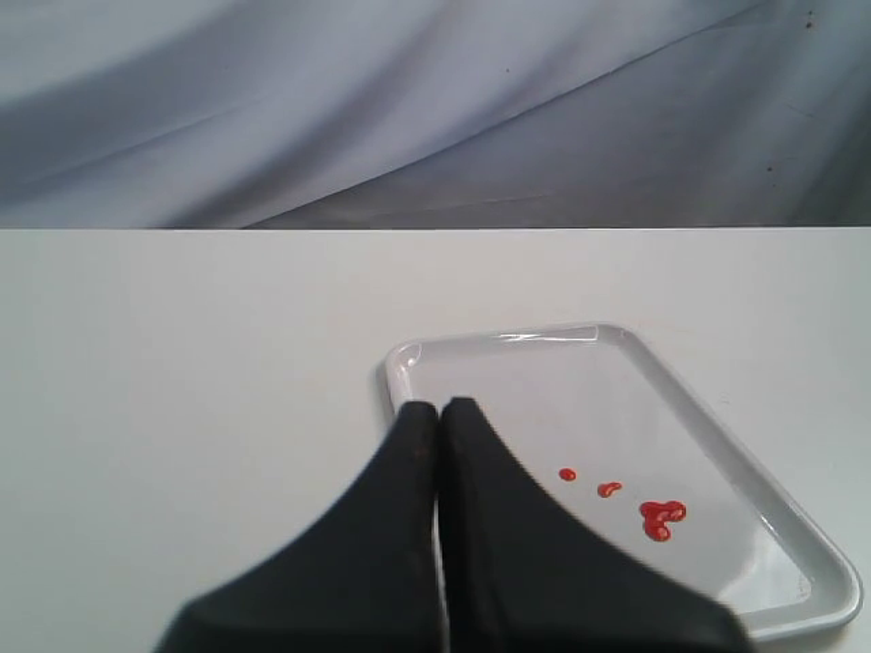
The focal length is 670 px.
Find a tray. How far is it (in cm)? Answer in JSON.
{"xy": [579, 400], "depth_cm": 43.3}
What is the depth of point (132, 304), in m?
0.536
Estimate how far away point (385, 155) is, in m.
1.101
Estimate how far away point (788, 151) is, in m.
1.218
